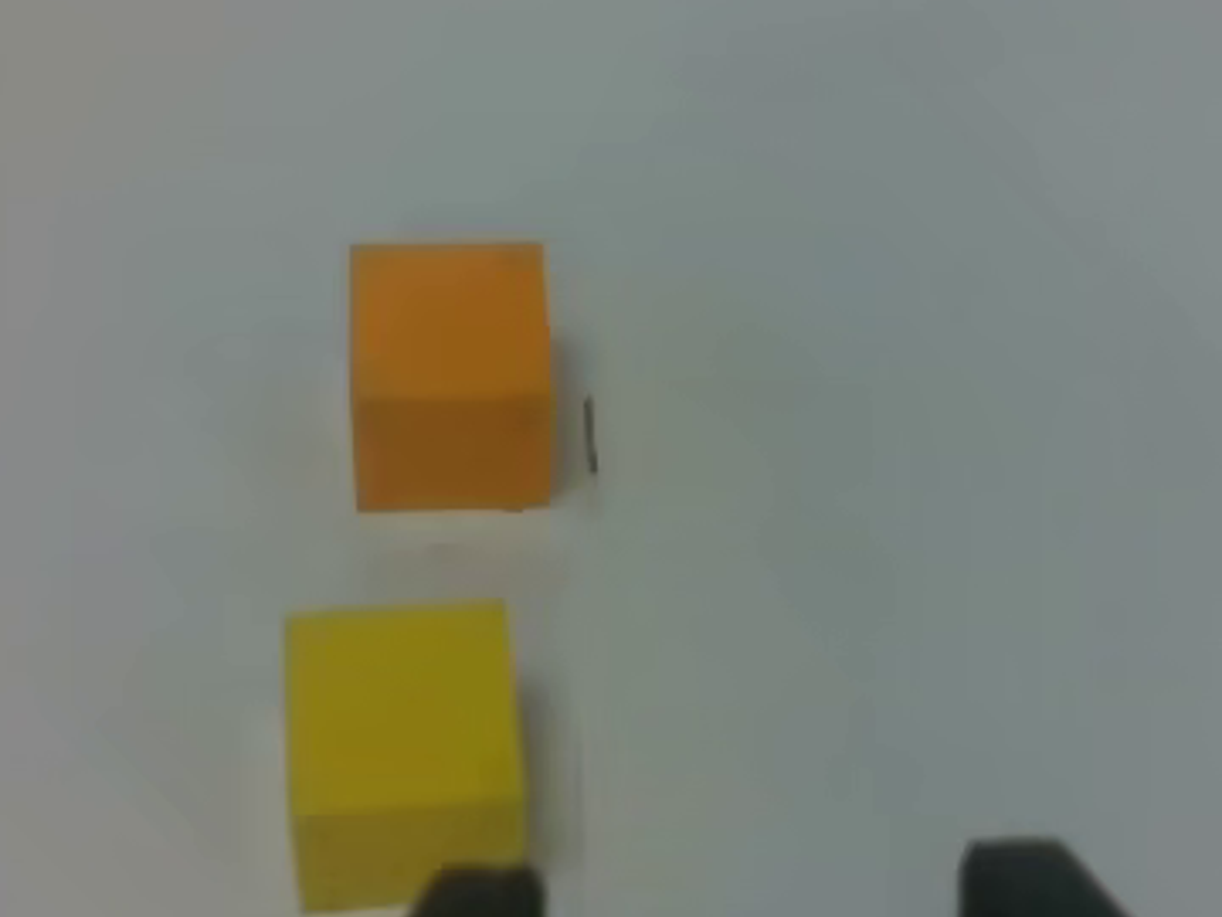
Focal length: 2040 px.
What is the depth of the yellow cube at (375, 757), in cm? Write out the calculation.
Actual span ≈ 3.9 cm
Opposite edges: (285, 764), (519, 747)
Span in pixels = √((519 − 285)² + (764 − 747)²) = 235 px
Depth = focal length × actual span ÷ span in pixels = 2040 × 3.9 ÷ 235 = 33.9 cm
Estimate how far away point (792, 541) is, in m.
0.423
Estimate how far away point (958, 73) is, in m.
0.520
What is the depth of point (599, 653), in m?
0.403
